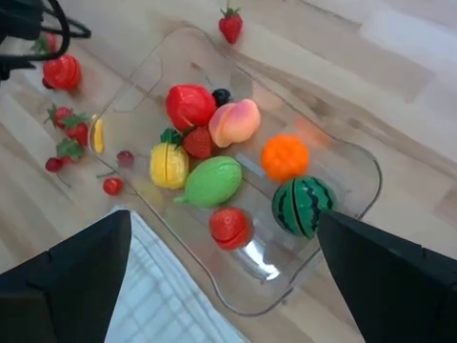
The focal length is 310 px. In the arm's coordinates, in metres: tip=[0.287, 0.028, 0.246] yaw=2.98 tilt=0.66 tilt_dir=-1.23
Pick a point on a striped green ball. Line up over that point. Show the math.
Striped green ball: at (301, 206)
Spot straight below the gripper: (291, 232)
Gap right in the image ≈ 0.012 m
Gap up in the image ≈ 0.023 m
Image right, in the arm's axes = (cos(yaw), sin(yaw)) = (cos(2.98), sin(2.98)) = (-0.987, 0.161)
Image up, in the arm's axes = (-sin(yaw), cos(yaw)) = (-0.161, -0.987)
Move = gap right × image right + gap up × image up = 0.012 × (-0.987, 0.161) + 0.023 × (-0.161, -0.987) = (-0.016, -0.021) m
Target = tip + move = (0.287, 0.028) + (-0.016, -0.021) = (0.271, 0.007) m
Length of the move = √((-0.016)² + (-0.021)²) = 0.026 m
Lined up before moving (within 0.02 m)? 0.026 ≥ 0.02, so no
